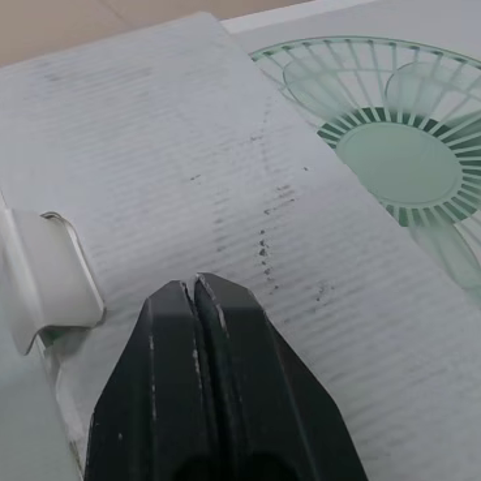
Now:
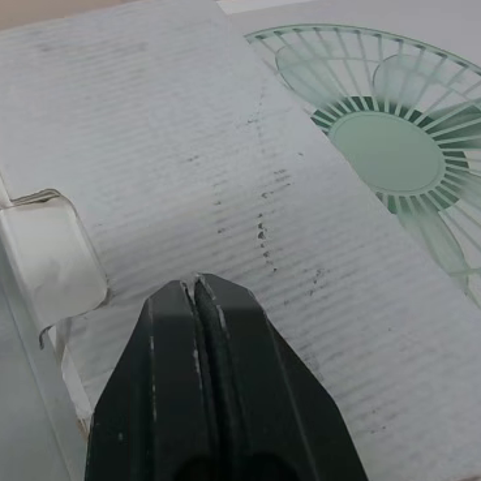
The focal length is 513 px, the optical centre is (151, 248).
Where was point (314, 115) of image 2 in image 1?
[322, 128]
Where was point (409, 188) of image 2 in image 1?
[423, 200]
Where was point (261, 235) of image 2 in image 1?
[262, 252]
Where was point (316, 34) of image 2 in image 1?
[326, 47]
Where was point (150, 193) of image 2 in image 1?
[150, 214]
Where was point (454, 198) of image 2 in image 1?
[471, 209]
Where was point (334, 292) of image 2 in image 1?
[337, 310]
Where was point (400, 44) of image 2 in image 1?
[416, 52]
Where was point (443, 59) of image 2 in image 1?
[463, 64]
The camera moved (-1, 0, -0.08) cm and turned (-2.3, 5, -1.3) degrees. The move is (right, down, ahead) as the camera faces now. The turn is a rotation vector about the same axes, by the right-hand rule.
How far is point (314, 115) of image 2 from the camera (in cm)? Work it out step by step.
Same point in image 1: (322, 128)
Lens distortion: small
Corrected for the turn = (322, 128) rotated by (2.3, -5, 1.3) degrees = (278, 113)
Shift in x = 278 - 314 = -36 px
Pixels from centre = 278 - 151 = 127 px
Depth = (focal length * move right - pixels from centre * move ahead) / shift = (513 * (-1) - 127 * (-0.08)) / (-36) = (-513 - (-10.16)) / (-36) = -502.84 / (-36) = 14.0 cm
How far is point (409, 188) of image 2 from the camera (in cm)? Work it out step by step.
Same point in image 1: (423, 200)
Lens distortion: small
Corrected for the turn = (423, 200) rotated by (2.3, -5, 1.3) degrees = (370, 187)
Shift in x = 370 - 409 = -39 px
Pixels from centre = 370 - 151 = 219 px
Depth = (focal length * move right - pixels from centre * move ahead) / shift = (513 * (-1) - 219 * (-0.08)) / (-39) = (-513 - (-17.52)) / (-39) = -495.48 / (-39) = 12.7 cm
